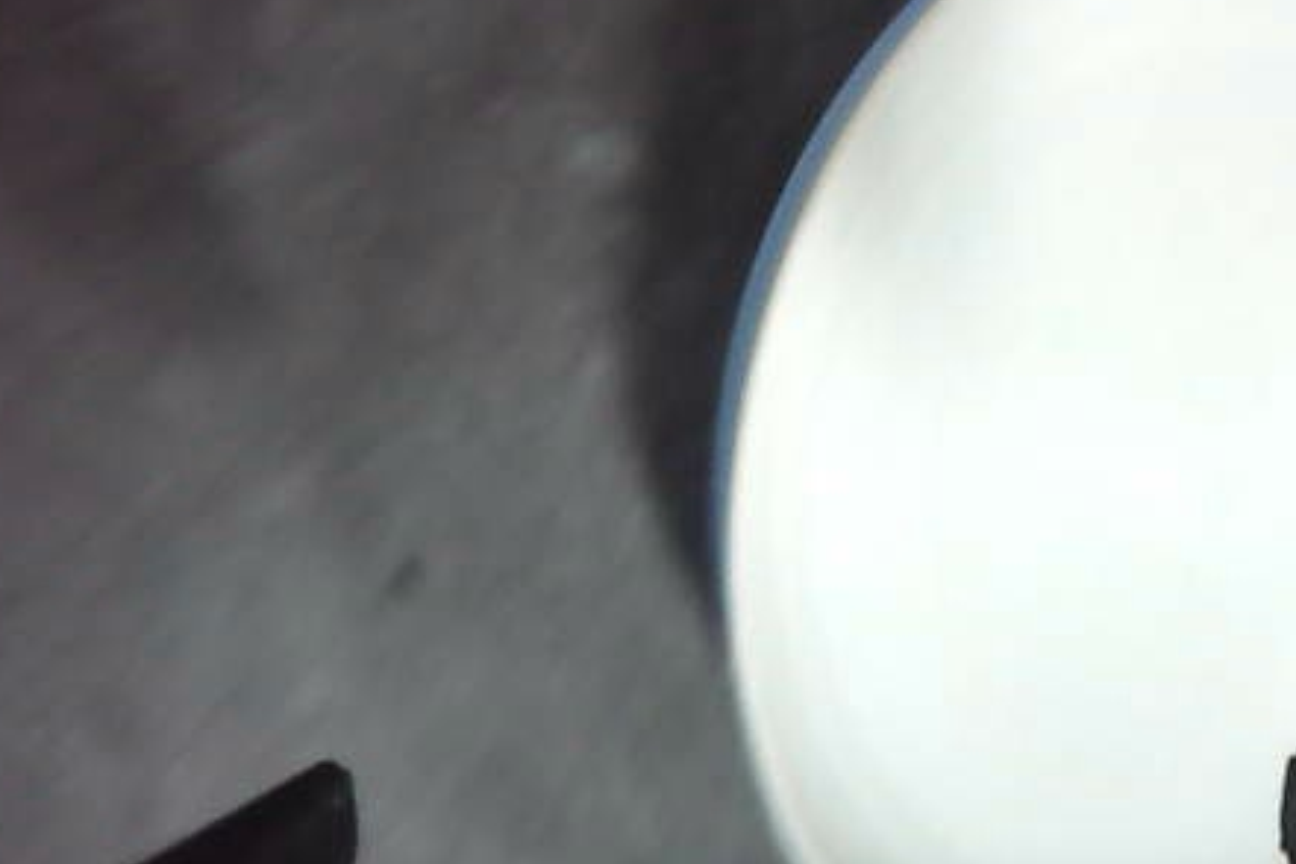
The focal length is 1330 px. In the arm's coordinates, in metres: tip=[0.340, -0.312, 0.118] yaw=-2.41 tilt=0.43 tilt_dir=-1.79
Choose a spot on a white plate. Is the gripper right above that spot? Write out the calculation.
White plate: pixel (1226, 442)
Going straight down, the gripper lands at: (629, 601)
Error right in the image: about 0.102 m
Error up in the image: about 0.022 m
Image right, in the arm's axes = (cos(yaw), sin(yaw)) = (cos(-2.41), sin(-2.41)) = (-0.744, -0.668)
Image up, in the arm's axes = (-sin(yaw), cos(yaw)) = (0.668, -0.744)
Move = error right * image right + error up * image up = 0.102 * (-0.744, -0.668) + 0.022 * (0.668, -0.744) = (-0.061, -0.085) m
New position = tip + move = (0.340, -0.312) + (-0.061, -0.085) = (0.279, -0.397) m
Distance to move = sqrt((-0.061)^2 + (-0.085)^2) = 0.105 m
Lined up (within 0.02 m)? 0.105 >= 0.02, so no
